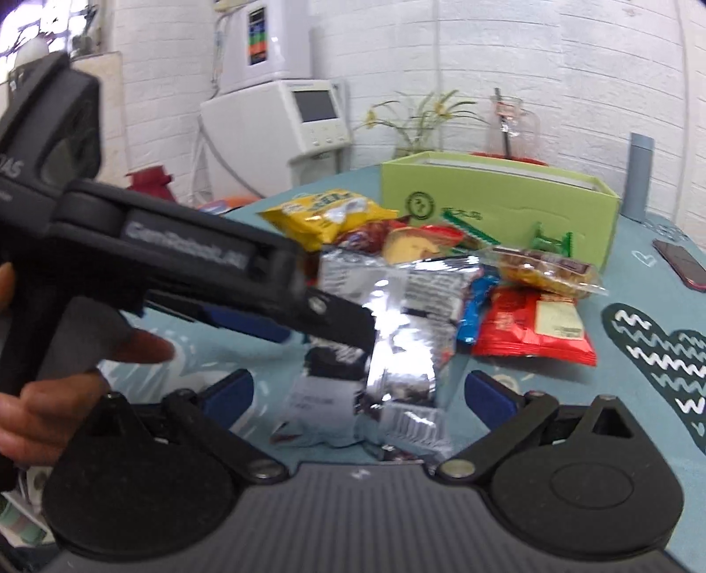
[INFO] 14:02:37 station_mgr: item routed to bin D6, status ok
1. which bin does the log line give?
The log line gives bin D6.
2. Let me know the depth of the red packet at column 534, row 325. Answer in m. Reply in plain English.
Looks like 0.198 m.
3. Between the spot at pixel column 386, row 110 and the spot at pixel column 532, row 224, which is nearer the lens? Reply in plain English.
The spot at pixel column 532, row 224 is closer.
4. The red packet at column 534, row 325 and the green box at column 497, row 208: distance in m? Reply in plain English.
I get 0.181 m.
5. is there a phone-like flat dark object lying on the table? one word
Yes
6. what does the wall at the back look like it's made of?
It looks like white-painted brick.
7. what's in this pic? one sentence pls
A black hand-held gripper is reaching toward a pile of snack packets on a blue-green patterned tablecloth, with a green box behind them and a white brick wall at the back.
